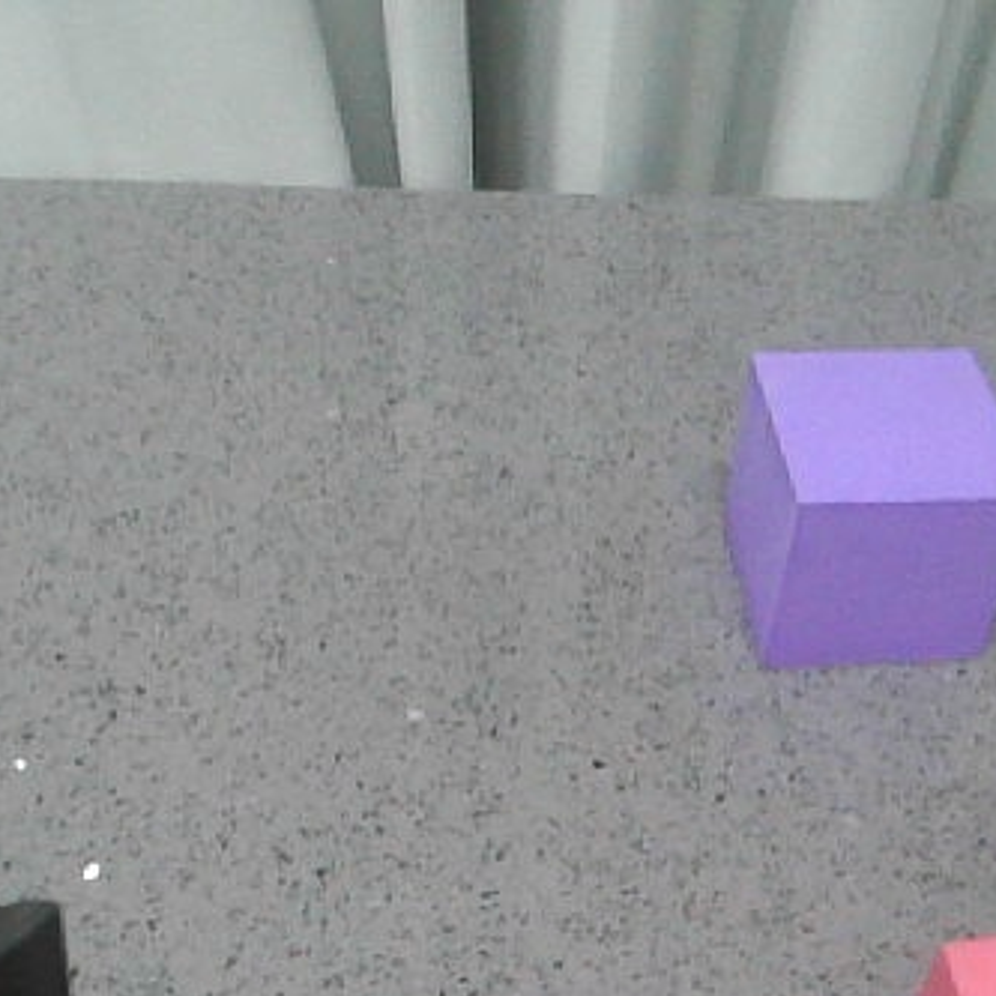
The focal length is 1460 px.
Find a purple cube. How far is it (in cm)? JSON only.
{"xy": [883, 492], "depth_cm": 35.2}
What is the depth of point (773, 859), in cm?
34.9
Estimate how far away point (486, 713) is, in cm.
37.6
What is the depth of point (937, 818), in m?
0.360
